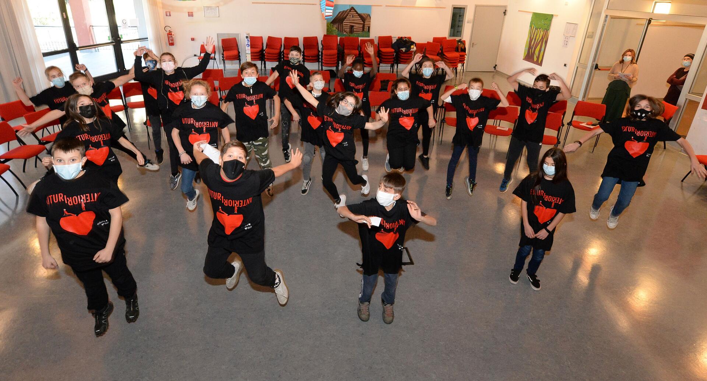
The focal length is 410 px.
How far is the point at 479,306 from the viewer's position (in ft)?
12.3

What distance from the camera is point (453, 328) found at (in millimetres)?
3477

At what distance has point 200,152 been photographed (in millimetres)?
3404

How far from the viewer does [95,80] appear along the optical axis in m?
11.0

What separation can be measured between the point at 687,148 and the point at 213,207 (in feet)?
15.1

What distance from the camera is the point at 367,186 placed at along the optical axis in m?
5.49

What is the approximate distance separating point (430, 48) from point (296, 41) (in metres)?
4.35

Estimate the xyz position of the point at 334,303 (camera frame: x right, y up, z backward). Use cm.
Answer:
(-17, -102, -372)

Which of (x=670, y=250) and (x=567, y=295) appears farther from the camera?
(x=670, y=250)

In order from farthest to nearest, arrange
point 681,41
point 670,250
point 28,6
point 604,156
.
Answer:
point 681,41, point 28,6, point 604,156, point 670,250

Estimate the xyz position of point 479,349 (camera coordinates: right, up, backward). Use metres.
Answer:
(1.01, -1.27, -3.28)

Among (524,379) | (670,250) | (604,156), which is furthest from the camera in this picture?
(604,156)

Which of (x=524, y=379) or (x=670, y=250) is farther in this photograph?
(x=670, y=250)

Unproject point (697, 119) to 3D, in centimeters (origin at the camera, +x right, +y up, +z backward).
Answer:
(646, 134, -771)

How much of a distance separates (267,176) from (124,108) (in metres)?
5.66

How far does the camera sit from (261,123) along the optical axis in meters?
5.37

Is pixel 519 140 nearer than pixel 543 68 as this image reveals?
Yes

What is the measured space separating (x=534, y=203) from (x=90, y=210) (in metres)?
3.53

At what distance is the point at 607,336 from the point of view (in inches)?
136

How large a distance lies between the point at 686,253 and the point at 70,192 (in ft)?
19.8

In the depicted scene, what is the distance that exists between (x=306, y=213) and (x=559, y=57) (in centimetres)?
986

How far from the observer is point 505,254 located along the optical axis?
4527mm

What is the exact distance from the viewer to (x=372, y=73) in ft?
23.8
